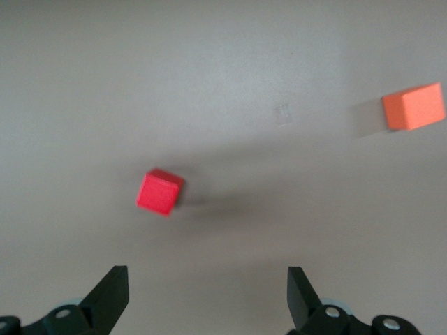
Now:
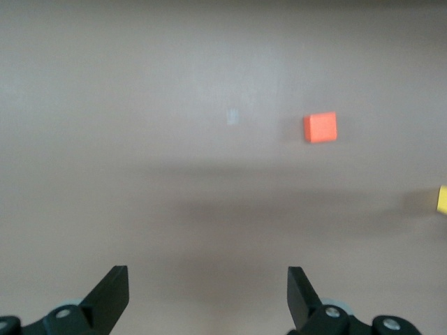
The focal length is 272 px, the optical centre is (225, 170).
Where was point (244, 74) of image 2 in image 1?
[290, 53]
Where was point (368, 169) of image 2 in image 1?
out of view
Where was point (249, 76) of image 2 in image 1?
[298, 54]
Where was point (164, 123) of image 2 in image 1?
[190, 144]
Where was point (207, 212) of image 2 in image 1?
[268, 249]
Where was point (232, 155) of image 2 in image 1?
[291, 167]
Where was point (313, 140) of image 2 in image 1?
[409, 127]
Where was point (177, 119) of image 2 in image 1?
[208, 134]
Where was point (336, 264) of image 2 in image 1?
out of view
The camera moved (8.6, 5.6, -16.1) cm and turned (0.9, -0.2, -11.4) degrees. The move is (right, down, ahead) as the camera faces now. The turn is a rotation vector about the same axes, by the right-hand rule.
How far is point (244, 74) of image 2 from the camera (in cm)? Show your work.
In image 1: (290, 53)
Lens distortion: small
Without the rotation = (290, 53) rotated by (-0.9, 0.2, 11.4) degrees = (312, 73)
Parallax in x = 312 - 244 = 68 px
Pixels from centre = 312 - 225 = 87 px
Depth = (focal length × move right - pixels from centre × move ahead) / parallax = (272 × 8.6 - 87 × (-16.1)) / 68 = (2339.2 - (-1400.7)) / 68 = 3739.9 / 68 = 55.0 cm
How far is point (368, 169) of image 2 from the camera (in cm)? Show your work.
In image 1: out of view, so can't triangulate
Depth ≈ 57.5 cm
